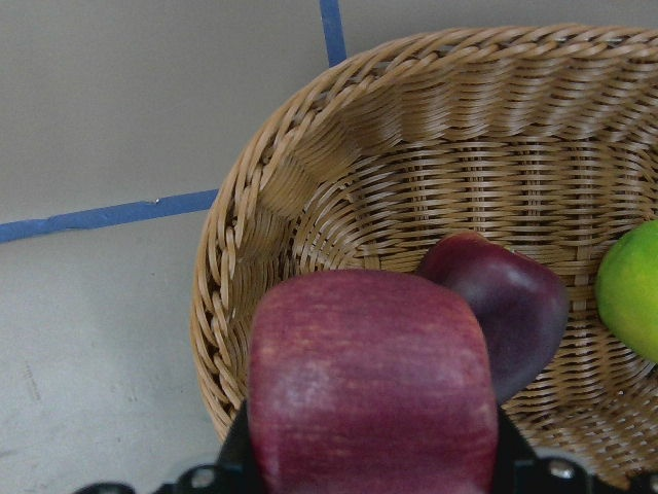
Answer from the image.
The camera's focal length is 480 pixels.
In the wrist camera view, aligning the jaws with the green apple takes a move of 14.1 cm right and 3.2 cm up.
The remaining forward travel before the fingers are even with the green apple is 9.0 cm.
